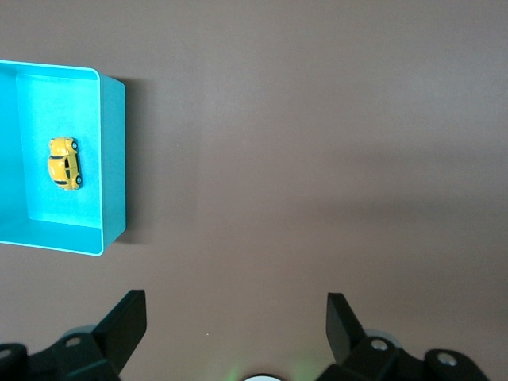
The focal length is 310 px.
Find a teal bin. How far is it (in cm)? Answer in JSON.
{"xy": [48, 101], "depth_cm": 60.4}
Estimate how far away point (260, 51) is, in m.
0.544
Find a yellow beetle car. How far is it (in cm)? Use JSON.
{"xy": [62, 160], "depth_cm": 59.1}
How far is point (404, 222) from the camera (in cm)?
58.4
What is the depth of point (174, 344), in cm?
70.0
